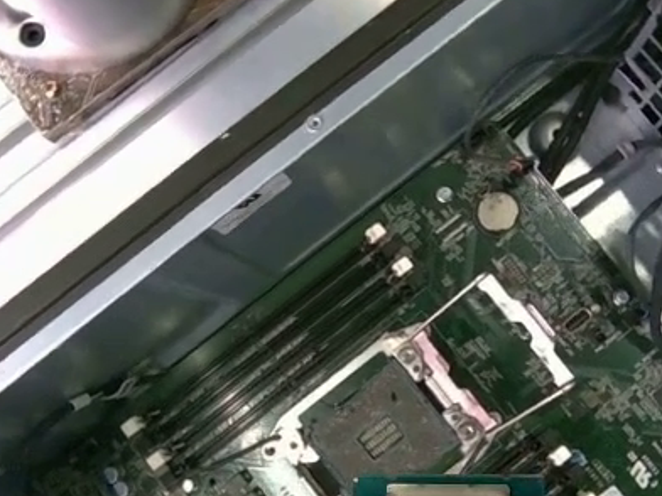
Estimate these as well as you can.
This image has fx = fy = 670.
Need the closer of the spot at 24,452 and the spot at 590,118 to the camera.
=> The spot at 24,452.
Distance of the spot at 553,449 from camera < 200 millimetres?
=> No.
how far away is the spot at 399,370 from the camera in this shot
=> Around 320 millimetres.
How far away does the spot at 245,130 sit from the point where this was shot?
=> Around 193 millimetres.
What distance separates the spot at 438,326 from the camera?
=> Around 325 millimetres.
